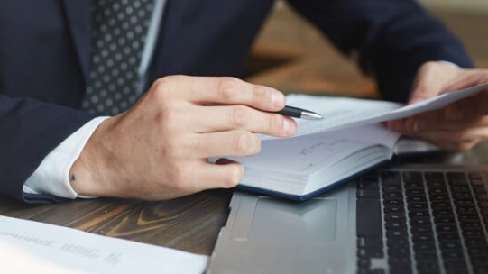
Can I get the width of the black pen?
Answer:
0.8 centimeters
